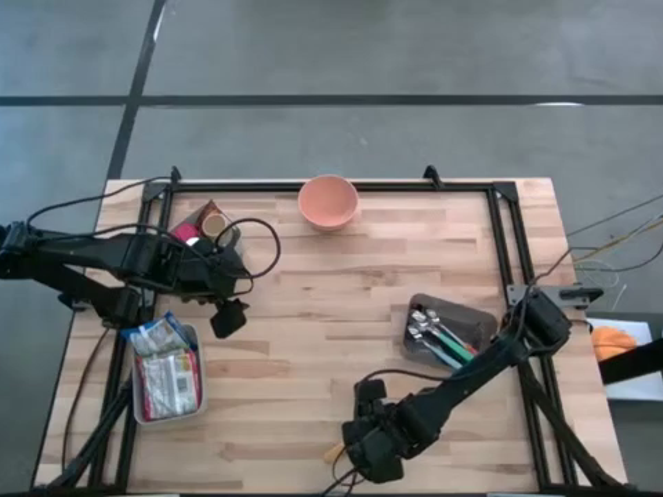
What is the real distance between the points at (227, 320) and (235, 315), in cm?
1.7
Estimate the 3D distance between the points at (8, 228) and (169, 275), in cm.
30.2
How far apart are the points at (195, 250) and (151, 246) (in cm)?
17.3
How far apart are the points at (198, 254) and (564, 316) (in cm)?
61.9
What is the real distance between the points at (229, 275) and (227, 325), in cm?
11.3
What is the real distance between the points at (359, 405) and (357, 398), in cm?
2.2
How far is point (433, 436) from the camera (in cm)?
68.4
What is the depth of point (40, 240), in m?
0.646
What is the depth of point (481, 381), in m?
0.655
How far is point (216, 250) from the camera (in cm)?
75.6
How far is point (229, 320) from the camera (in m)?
0.750
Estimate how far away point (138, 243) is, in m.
0.640
